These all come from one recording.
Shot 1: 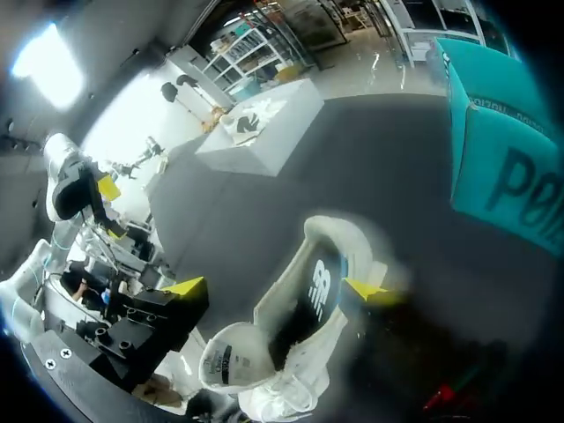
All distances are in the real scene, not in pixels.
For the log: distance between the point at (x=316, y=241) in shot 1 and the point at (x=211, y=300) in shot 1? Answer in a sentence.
The distance of the point at (x=316, y=241) in shot 1 from the point at (x=211, y=300) in shot 1 is about 29.0 centimetres.
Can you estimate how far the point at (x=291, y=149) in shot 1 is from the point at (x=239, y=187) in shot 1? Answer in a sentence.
The vector from the point at (x=239, y=187) in shot 1 to the point at (x=291, y=149) in shot 1 has a length of 17.2 centimetres.
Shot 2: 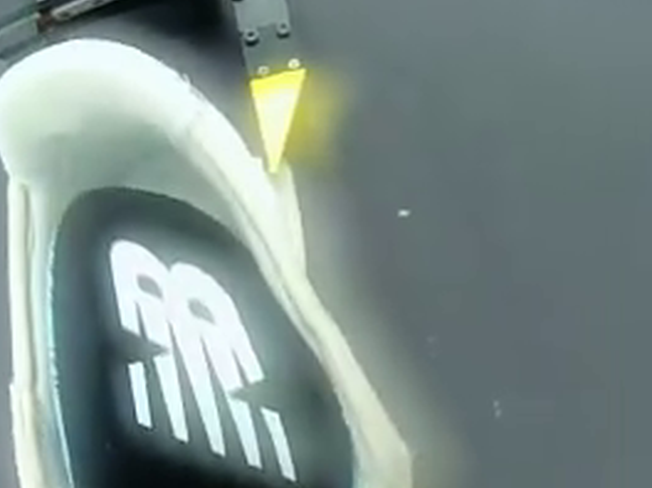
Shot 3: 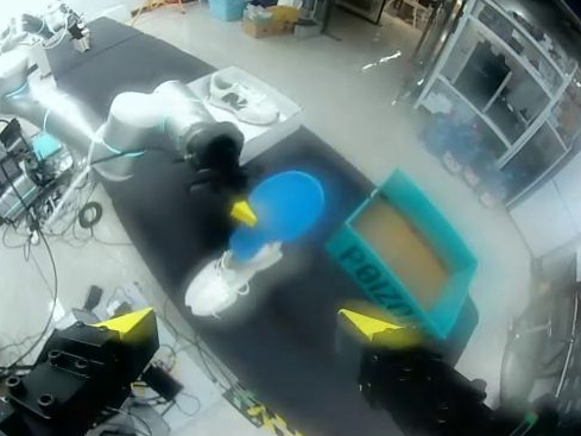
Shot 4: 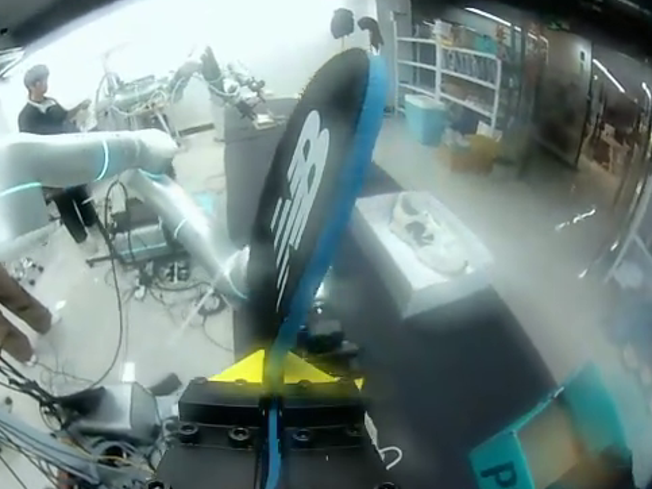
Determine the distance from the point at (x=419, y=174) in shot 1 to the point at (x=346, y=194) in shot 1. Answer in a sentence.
Going straight from the point at (x=419, y=174) in shot 1 to the point at (x=346, y=194) in shot 1 covers 12.8 centimetres.
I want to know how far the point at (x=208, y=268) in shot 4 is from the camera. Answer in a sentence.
Seen from the camera, the point at (x=208, y=268) in shot 4 lies at a depth of 58.5 centimetres.
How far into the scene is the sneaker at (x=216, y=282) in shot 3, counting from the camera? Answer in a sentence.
Seen from the camera, the sneaker at (x=216, y=282) in shot 3 lies at a depth of 52.7 centimetres.
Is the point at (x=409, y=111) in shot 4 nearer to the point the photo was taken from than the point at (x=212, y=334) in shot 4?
no
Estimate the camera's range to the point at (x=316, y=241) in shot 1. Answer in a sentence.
The point at (x=316, y=241) in shot 1 is at a depth of 17.4 centimetres.
